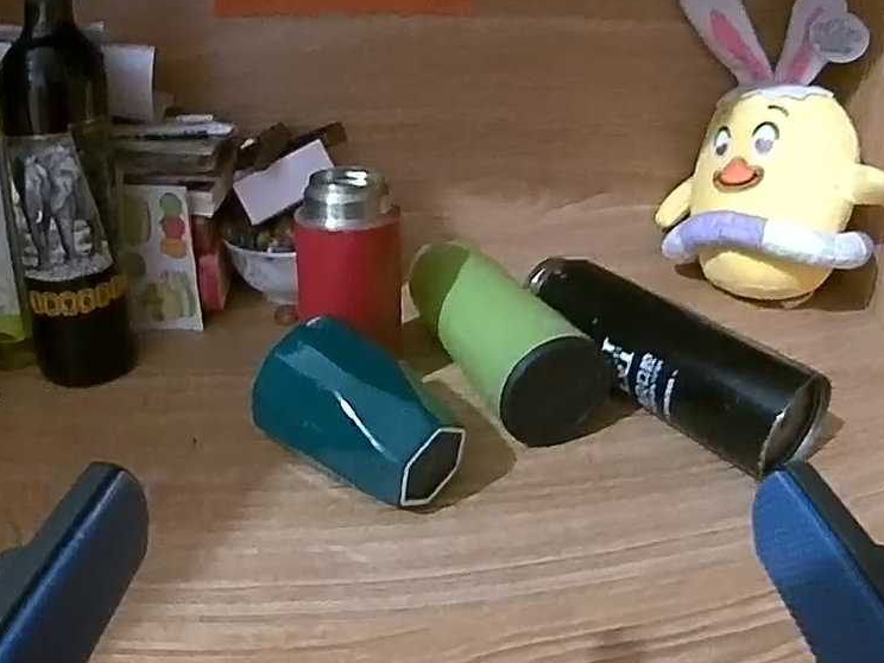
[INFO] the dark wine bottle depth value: 359 millimeters
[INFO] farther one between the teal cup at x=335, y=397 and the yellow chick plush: The yellow chick plush
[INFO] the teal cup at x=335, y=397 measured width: 62 millimeters
